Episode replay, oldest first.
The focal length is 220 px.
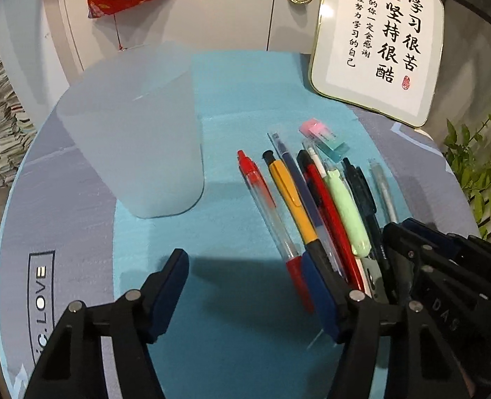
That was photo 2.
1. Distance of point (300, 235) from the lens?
14 cm
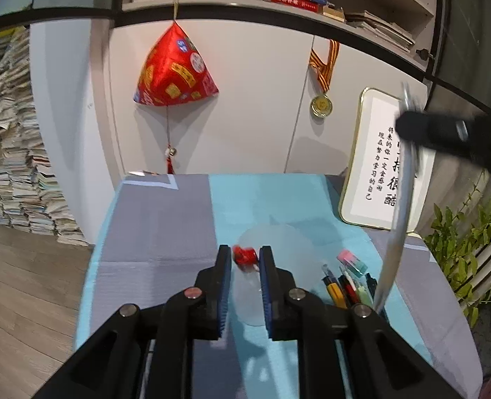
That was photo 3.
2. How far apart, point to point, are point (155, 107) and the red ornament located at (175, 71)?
19 cm
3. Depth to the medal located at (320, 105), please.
53 cm
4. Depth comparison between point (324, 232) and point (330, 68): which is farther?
point (330, 68)
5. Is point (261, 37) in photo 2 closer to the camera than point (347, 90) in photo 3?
yes
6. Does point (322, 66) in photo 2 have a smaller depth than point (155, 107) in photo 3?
yes
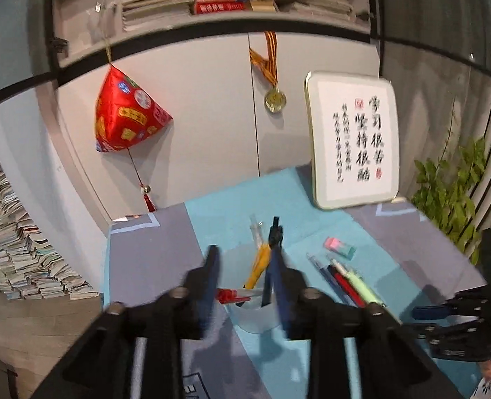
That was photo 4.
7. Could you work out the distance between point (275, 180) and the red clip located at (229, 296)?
32 cm
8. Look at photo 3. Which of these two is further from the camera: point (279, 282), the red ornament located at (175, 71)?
the red ornament located at (175, 71)
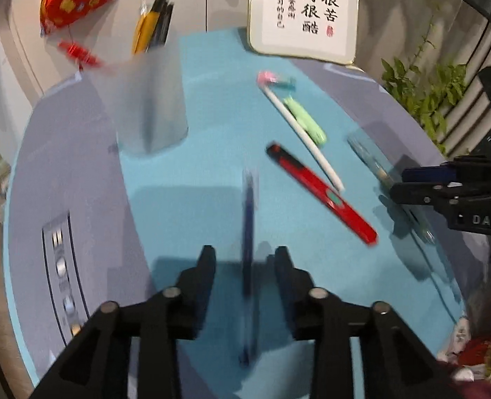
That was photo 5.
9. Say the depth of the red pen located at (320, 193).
16 cm
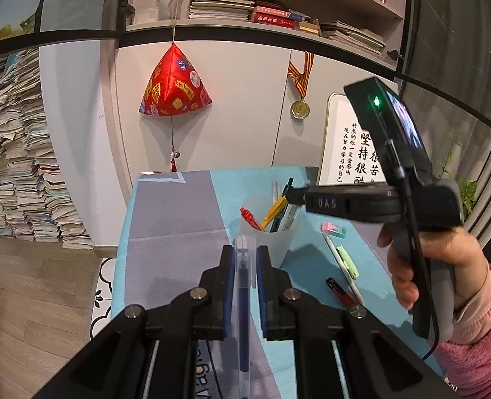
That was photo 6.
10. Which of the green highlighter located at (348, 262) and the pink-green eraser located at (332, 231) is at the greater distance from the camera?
the pink-green eraser
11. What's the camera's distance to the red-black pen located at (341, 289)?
27 cm
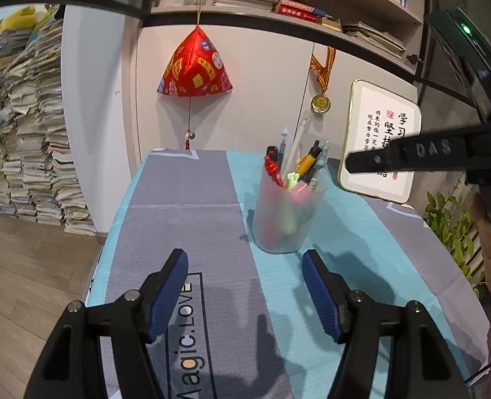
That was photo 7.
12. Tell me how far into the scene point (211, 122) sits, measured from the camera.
62 cm
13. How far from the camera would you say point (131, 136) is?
59 cm
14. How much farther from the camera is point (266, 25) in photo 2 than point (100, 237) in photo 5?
26 cm
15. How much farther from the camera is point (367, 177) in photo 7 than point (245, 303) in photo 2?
27 cm
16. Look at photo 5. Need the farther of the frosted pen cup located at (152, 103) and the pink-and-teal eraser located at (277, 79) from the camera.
the pink-and-teal eraser
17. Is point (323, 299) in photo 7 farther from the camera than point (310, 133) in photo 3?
no
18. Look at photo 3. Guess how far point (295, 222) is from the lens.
33 cm
